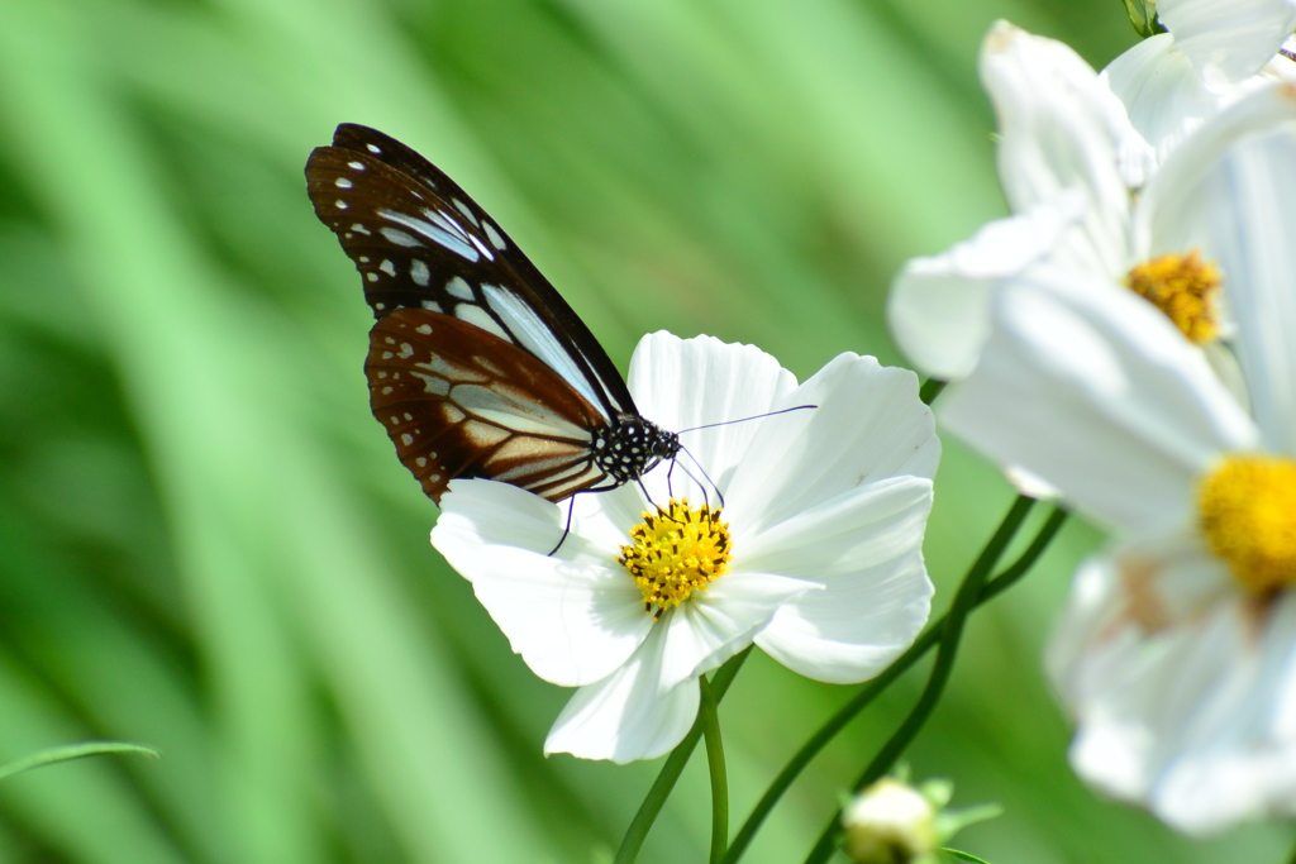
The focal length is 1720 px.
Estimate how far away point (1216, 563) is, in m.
0.16
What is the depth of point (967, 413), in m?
0.16
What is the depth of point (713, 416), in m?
0.25
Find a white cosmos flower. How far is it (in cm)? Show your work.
Pixel: (773, 524)
Endpoints: (509, 640), (937, 442)
Span in pixels = sqrt((937 - 509)^2 + (640 - 442)^2) = 472 px
Real span ≈ 6.3 cm
Distance = focal length * real span / span in pixels = 1720 * 6.3 / 472 = 23.0 cm
